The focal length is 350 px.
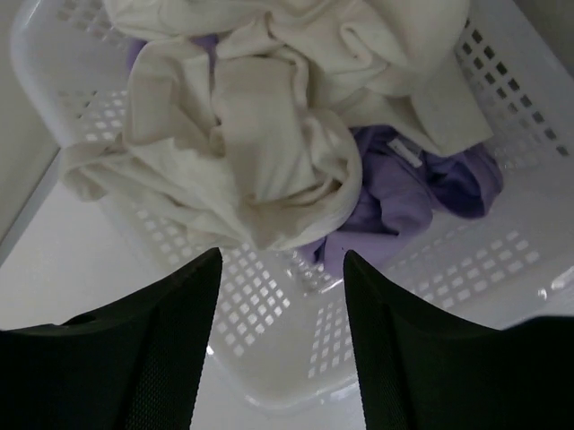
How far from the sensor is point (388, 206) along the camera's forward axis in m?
0.23

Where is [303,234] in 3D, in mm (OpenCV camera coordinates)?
(5, 12, 200)

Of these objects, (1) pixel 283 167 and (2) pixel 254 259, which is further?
(2) pixel 254 259

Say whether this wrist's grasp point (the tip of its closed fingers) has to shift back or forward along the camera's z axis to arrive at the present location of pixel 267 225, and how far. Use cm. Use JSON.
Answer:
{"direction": "forward", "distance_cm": 4.5}

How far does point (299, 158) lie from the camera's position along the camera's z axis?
0.649 feet

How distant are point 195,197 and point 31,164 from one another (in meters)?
0.30

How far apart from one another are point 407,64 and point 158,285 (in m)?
0.16

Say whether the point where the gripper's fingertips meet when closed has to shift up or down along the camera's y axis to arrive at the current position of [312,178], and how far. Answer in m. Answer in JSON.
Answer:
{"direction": "up", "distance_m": 0.038}

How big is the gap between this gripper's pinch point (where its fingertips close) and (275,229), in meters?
0.05

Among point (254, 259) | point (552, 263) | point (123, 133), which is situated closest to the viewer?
point (552, 263)

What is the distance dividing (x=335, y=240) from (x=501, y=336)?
0.22m

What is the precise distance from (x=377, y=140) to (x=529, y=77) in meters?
0.09

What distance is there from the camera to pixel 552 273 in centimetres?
17.3

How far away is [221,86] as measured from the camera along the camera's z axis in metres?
0.21

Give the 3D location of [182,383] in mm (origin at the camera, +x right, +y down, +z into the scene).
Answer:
(-32, 48, 99)

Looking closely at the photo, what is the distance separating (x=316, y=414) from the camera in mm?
346

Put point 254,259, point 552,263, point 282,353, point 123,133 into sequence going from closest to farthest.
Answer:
point 552,263, point 123,133, point 282,353, point 254,259

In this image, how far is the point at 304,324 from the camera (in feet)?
0.96

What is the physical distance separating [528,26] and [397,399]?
179 mm

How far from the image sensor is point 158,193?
221 mm

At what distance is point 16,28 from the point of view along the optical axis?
245mm

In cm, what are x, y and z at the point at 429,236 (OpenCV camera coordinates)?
(10.2, 1.8, 26.6)

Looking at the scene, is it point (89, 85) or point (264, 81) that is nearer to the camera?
point (264, 81)

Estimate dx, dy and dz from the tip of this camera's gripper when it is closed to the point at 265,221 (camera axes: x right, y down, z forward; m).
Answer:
(-0.010, -0.014, 0.046)

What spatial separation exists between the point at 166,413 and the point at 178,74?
7.42 inches

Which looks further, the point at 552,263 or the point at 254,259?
the point at 254,259

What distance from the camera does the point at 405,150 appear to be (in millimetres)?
229
